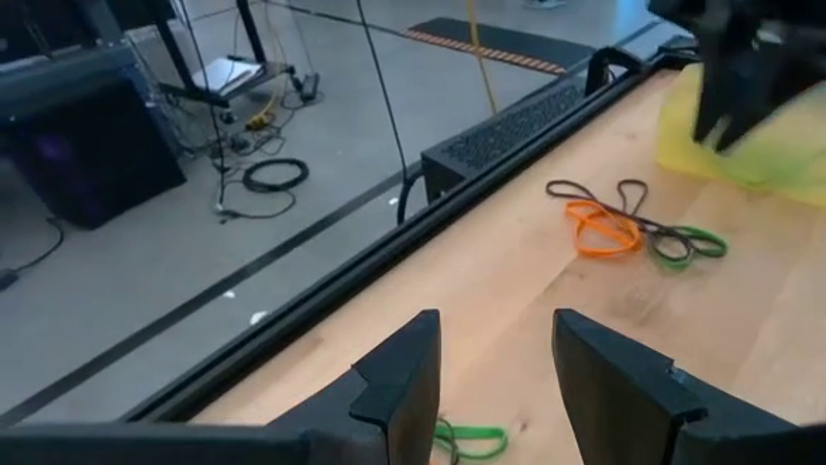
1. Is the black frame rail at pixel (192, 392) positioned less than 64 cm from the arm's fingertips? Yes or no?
Yes
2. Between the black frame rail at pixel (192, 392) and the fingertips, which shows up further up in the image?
The fingertips
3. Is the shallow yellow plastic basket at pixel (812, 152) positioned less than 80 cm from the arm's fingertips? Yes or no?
Yes
